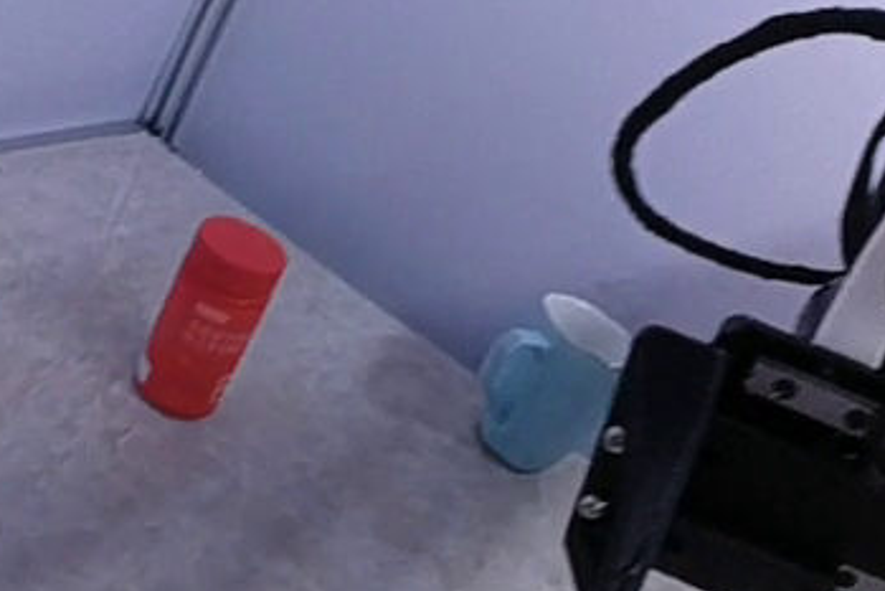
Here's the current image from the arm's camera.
Query: After turning the image a quarter turn counterclockwise, would the pale blue cup sit below or above the red bottle located at (x=232, y=267)?
Result: Above
Query: Sliding the red bottle located at (x=232, y=267) away from the pale blue cup? Push it left or right, as the camera sees it?
Result: Left
